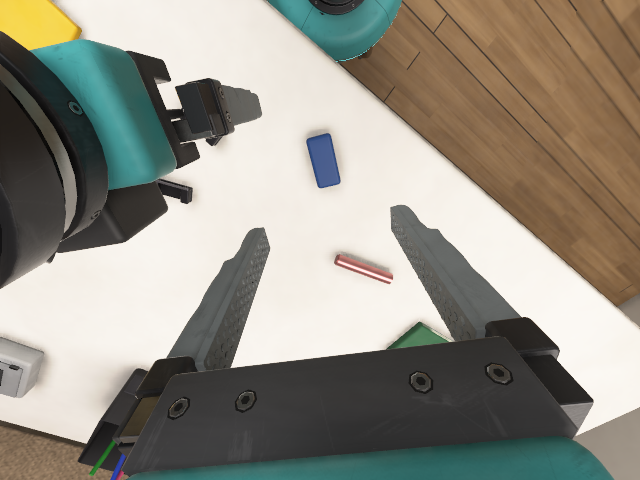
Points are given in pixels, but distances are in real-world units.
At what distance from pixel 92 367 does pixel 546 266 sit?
47.61 inches

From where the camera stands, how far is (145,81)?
88 millimetres

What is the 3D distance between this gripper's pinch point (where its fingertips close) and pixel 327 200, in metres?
0.34

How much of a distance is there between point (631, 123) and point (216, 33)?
1693 millimetres

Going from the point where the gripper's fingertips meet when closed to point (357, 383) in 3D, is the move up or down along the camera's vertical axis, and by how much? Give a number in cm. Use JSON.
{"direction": "down", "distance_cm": 3.8}

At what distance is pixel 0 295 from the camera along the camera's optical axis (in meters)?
0.61

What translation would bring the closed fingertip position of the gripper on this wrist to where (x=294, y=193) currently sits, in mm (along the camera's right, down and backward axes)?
(-54, -82, -327)

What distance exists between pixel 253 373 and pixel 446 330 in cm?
73.0

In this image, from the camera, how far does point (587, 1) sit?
0.93m

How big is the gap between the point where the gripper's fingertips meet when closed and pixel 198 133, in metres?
0.09

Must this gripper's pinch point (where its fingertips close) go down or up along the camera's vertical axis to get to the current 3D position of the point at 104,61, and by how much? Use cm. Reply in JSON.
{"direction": "up", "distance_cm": 4.2}

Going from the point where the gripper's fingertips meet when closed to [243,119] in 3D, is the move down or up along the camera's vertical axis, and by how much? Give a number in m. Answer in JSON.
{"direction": "up", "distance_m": 0.060}

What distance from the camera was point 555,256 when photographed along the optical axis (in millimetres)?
570

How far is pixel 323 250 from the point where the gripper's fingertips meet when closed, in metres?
0.39

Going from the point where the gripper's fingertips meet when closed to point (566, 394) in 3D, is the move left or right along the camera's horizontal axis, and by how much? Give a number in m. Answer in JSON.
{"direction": "right", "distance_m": 0.048}

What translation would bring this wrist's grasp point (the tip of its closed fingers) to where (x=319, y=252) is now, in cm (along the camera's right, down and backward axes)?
(-0.6, 3.5, -38.9)

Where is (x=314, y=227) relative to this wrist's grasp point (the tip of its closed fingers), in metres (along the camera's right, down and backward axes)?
(-0.017, -0.018, -0.361)

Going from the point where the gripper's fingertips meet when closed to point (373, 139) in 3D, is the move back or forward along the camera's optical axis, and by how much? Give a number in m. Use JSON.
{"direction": "forward", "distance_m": 0.282}

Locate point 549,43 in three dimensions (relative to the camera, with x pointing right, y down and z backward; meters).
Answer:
(0.881, -0.754, -0.985)

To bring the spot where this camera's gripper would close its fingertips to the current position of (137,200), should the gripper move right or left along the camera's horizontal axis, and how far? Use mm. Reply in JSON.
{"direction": "left", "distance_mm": 82}
